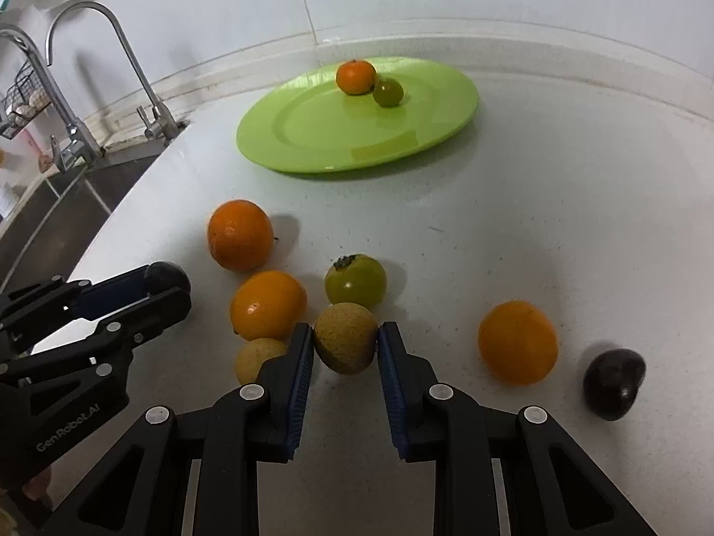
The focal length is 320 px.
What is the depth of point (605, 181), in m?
0.17
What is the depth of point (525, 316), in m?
0.10
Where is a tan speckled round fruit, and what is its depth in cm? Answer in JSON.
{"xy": [344, 344], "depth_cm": 10.7}
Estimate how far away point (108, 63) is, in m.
0.40
